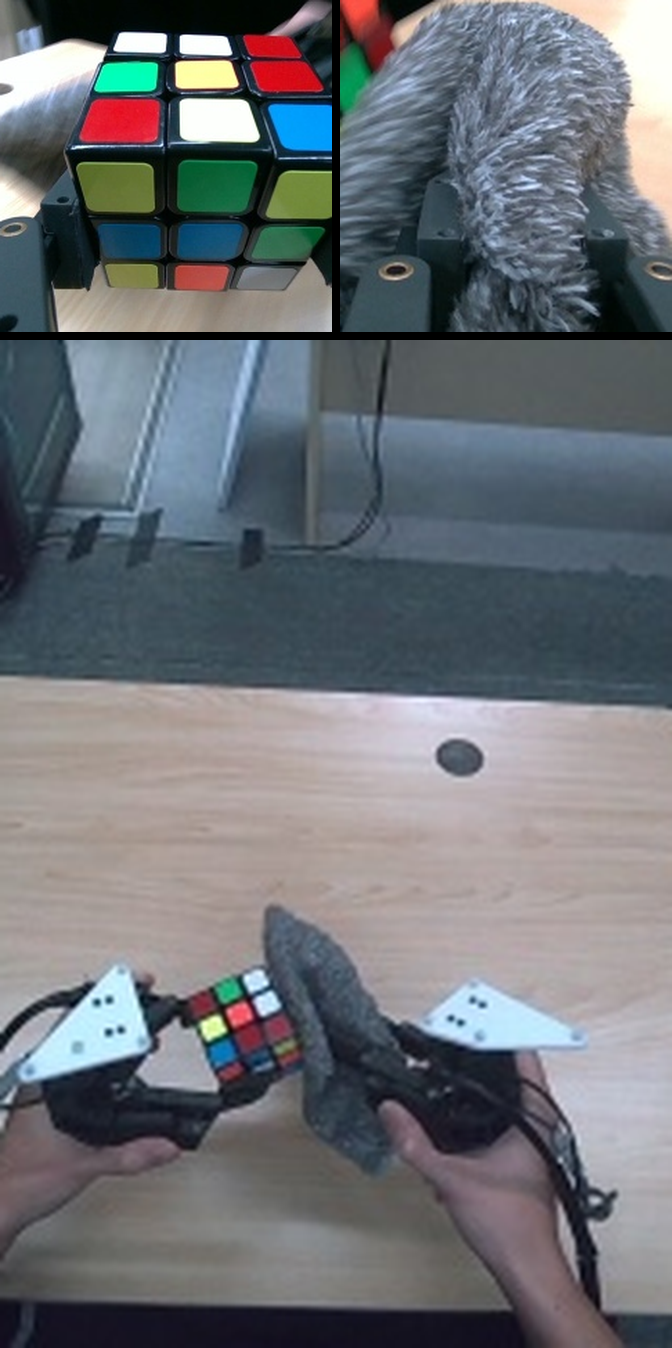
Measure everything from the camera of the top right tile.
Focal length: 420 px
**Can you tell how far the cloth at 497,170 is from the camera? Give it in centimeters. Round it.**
8cm.

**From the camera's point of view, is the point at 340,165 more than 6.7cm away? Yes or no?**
Yes.

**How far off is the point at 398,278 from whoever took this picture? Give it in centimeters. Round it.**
7cm.

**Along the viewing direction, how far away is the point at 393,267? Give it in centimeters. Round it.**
7cm.

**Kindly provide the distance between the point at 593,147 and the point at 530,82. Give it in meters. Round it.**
0.02m.

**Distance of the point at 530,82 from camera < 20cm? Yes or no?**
Yes.

